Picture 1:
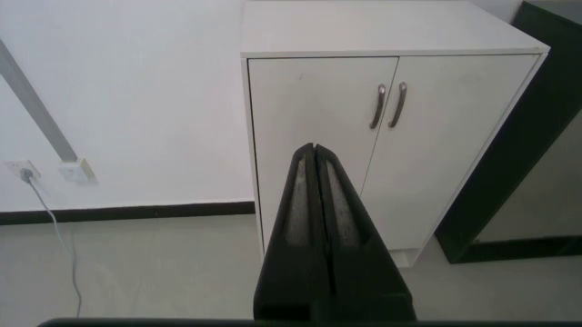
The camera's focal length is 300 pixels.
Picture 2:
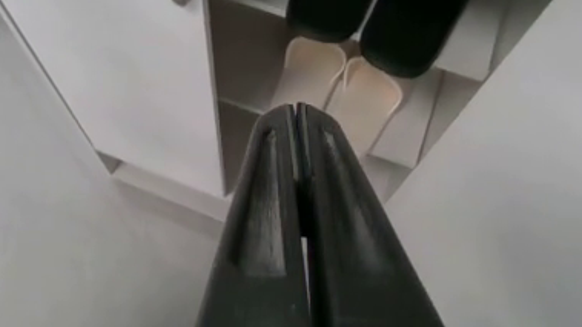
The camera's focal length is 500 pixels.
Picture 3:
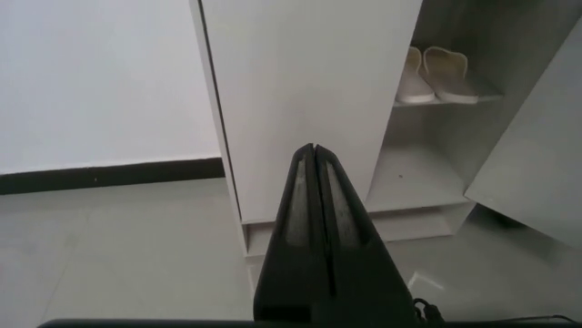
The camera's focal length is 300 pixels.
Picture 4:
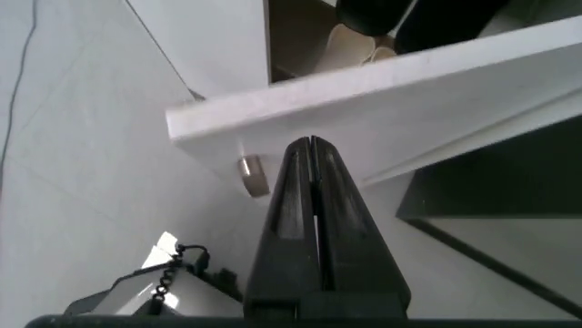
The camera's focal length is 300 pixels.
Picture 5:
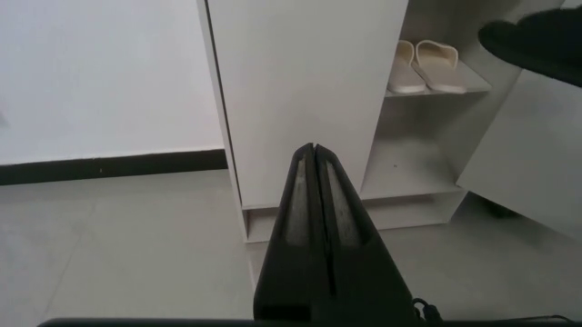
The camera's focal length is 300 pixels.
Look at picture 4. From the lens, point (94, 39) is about 102.8 cm away.
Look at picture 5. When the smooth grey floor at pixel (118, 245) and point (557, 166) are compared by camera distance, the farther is the smooth grey floor at pixel (118, 245).
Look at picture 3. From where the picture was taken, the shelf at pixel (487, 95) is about 55.3 cm away.
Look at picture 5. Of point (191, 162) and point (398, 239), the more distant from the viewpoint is point (191, 162).
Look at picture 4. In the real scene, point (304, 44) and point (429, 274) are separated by 76.3 cm, point to point.
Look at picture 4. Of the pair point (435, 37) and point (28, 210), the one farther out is point (28, 210).
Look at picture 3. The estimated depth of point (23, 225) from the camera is 77.5 cm.
